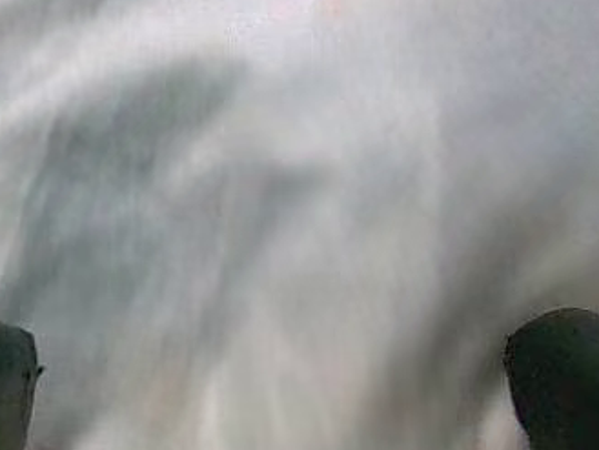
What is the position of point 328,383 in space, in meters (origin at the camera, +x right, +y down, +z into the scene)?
(0.004, 0.023, 0.105)

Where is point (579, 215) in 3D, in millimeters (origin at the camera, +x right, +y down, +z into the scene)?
(37, -1, 103)

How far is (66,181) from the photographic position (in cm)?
14.7

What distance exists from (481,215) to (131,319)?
0.07 meters

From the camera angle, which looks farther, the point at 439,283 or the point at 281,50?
the point at 281,50

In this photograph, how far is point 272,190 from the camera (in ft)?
0.38

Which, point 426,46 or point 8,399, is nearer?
point 8,399

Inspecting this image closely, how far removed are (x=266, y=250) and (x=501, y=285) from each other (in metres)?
0.04

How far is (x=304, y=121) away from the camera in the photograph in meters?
0.11

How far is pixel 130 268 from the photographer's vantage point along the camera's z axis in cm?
14.0

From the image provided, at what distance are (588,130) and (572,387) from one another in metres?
0.04

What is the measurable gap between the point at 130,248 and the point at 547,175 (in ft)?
0.24

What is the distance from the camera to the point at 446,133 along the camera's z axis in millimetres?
104

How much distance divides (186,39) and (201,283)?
0.141 feet

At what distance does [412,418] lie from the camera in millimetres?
98

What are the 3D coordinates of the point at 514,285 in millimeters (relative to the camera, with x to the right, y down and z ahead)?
(28, 8, 101)

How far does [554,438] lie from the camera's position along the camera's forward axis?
0.10 meters

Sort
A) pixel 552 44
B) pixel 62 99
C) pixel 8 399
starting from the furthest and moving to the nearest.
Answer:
pixel 62 99 > pixel 552 44 > pixel 8 399

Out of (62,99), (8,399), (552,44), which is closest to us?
(8,399)

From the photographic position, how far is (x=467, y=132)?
104 mm

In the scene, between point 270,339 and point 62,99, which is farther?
point 62,99

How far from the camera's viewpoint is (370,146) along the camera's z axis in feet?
0.35

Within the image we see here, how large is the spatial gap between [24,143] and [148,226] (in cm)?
4.0
